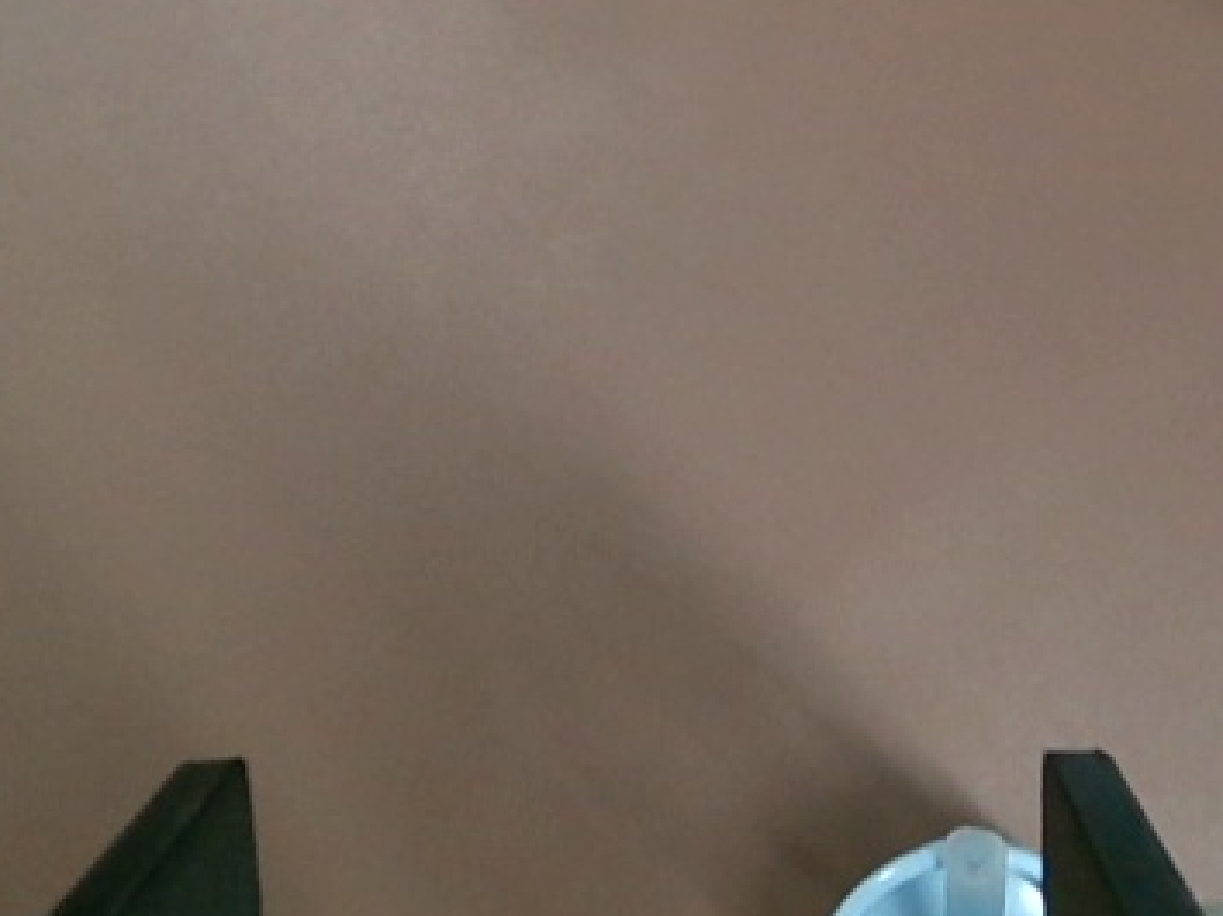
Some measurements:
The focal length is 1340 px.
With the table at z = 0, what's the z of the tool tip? I'd estimate 29.8 cm.
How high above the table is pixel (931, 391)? It's 0.0 cm up.
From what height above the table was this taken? It's 46.9 cm up.
